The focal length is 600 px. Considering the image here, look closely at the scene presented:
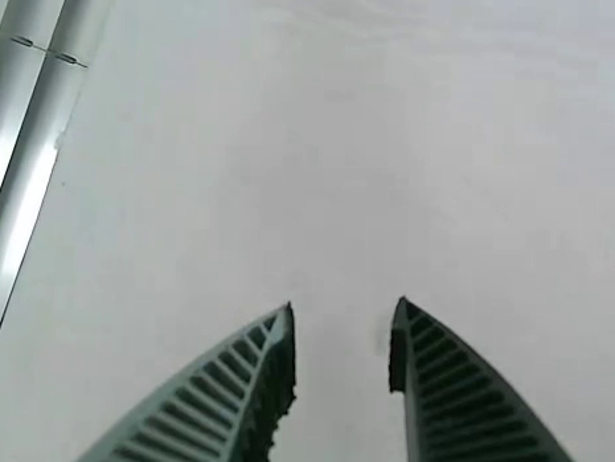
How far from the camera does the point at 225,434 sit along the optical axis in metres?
0.092

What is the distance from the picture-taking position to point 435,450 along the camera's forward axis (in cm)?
8.8

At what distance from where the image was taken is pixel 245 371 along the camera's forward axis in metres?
0.104

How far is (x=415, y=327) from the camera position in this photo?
117mm

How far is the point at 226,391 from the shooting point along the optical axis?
9.9 cm

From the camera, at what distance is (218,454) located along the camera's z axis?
0.089 meters

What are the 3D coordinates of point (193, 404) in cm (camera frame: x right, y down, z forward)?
(-1.8, 2.7, 9.6)

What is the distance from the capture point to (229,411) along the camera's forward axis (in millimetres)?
95

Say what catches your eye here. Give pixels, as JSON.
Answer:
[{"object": "worktop", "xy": [430, 90]}]

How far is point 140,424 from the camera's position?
9.2cm
